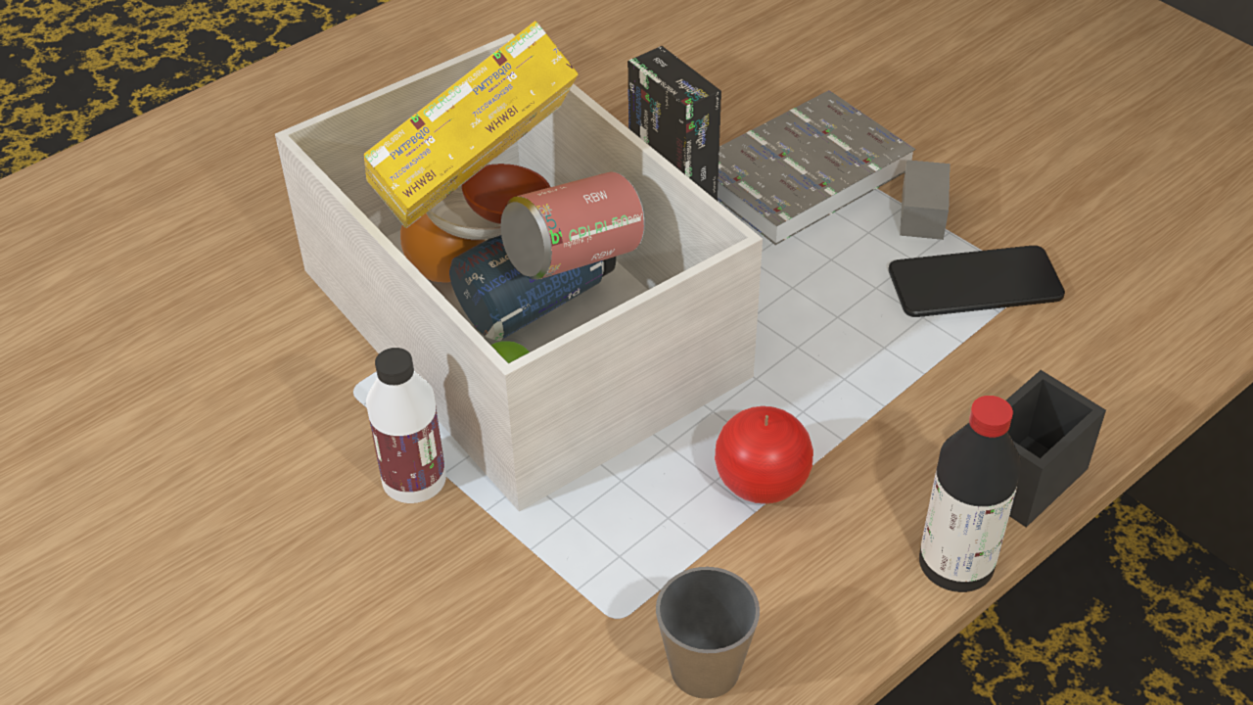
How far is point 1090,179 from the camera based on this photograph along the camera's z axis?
1.618 metres

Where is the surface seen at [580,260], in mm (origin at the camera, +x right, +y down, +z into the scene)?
(-40, -80, 1347)

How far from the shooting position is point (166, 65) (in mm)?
3119

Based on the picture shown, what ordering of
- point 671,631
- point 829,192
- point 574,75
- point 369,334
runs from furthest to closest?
point 829,192 > point 369,334 > point 574,75 > point 671,631

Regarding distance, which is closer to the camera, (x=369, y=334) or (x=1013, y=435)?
(x=1013, y=435)

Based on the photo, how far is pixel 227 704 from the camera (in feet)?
3.921

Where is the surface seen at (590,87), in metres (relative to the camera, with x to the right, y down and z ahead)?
(-0.040, -0.297, 1.741)

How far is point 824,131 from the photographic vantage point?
1637 millimetres

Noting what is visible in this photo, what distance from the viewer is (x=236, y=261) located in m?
1.547

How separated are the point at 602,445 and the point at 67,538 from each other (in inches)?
18.08

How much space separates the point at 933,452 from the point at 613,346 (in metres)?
0.311

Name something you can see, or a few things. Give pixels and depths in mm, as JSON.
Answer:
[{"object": "bottle", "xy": [971, 499], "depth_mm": 1175}, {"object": "box", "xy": [469, 124], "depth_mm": 1277}]

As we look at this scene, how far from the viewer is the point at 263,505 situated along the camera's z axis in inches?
52.38

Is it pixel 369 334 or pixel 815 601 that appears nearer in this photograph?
pixel 815 601

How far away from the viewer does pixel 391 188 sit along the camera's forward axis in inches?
49.85

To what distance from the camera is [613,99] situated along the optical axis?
1.725 m

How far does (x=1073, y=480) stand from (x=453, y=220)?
0.604m

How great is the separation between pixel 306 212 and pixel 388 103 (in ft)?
0.425
